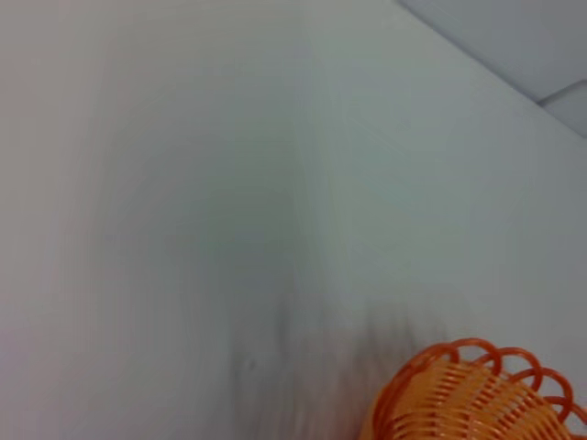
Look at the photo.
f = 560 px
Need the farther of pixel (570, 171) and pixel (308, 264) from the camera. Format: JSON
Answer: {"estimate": "pixel (570, 171)"}
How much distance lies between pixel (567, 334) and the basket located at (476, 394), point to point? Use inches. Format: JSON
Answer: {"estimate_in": 6.7}
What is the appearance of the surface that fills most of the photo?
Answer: Plain, smooth and pale grey-white.
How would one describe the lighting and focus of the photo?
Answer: Dim and soft, with faint shadows and slight blur.
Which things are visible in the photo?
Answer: Part of an orange woven basket with a looped rim is visible on a plain, pale surface.
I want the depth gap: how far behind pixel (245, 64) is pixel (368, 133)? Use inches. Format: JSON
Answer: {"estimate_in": 1.9}
